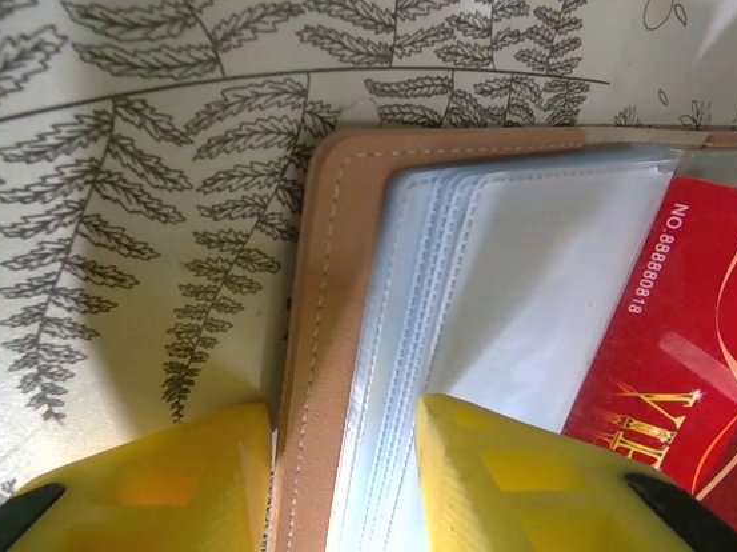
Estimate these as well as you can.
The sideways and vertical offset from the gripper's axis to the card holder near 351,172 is 1mm to the right and 47mm up.
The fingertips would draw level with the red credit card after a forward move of 24mm.
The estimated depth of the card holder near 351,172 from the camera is 74mm.
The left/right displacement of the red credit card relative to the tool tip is 77mm to the right.
